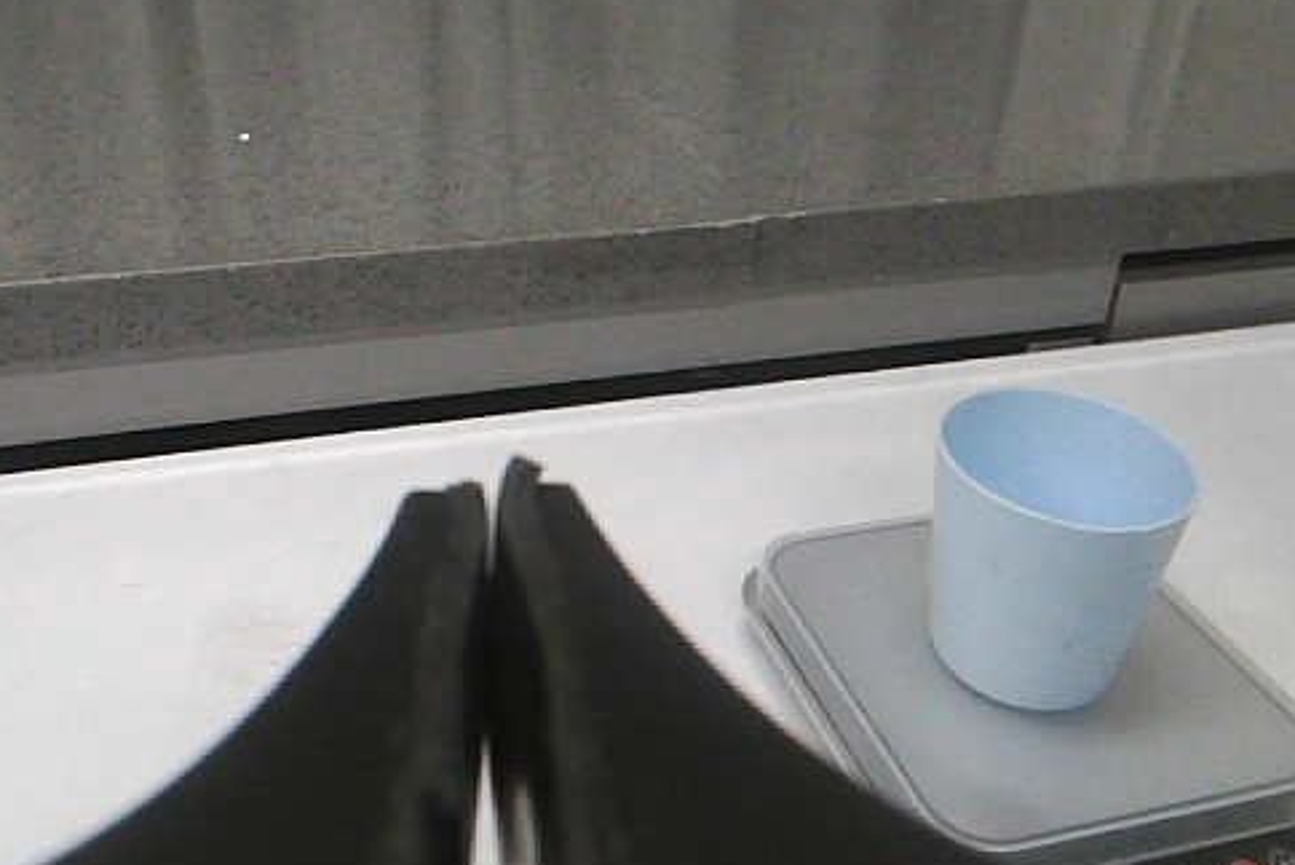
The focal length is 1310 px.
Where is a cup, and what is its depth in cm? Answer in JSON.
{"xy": [1063, 494], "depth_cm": 43.0}
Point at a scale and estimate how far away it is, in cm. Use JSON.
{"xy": [1170, 807], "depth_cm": 38.8}
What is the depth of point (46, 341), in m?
0.572
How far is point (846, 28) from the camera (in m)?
0.912
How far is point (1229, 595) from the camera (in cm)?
52.7
